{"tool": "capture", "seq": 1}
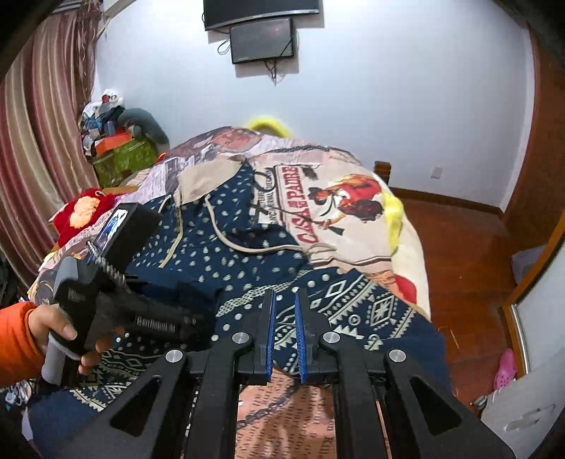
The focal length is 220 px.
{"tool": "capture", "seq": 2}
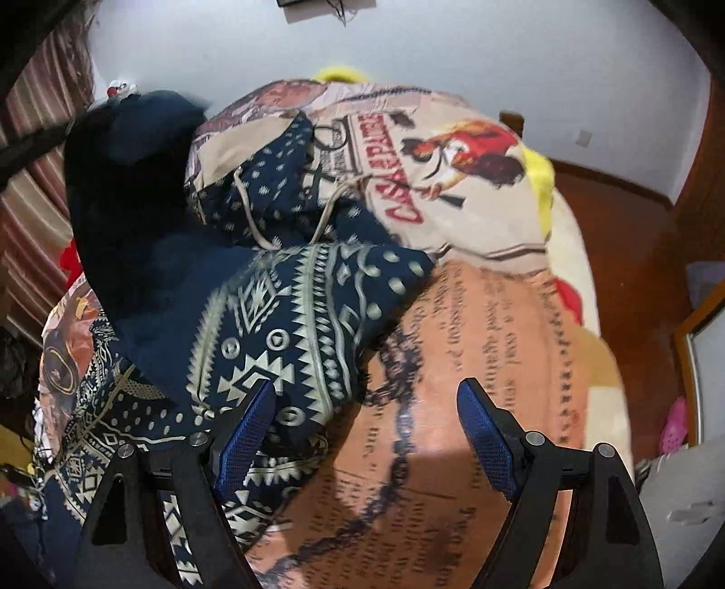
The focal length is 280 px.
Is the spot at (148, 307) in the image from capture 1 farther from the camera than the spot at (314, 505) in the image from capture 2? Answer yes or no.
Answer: yes
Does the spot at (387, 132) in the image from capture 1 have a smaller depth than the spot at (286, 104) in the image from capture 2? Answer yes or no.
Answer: no
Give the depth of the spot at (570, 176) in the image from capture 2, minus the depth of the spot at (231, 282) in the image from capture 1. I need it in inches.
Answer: 33.3
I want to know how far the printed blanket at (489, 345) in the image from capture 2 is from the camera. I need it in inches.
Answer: 5.7
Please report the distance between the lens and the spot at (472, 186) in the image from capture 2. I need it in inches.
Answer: 10.5
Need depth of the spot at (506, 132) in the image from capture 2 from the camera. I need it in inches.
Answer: 12.0
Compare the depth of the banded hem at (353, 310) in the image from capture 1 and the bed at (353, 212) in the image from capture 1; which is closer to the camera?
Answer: banded hem
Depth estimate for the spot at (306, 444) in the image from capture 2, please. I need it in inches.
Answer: 4.9
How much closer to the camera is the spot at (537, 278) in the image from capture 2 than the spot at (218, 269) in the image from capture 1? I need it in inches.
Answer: 4.1
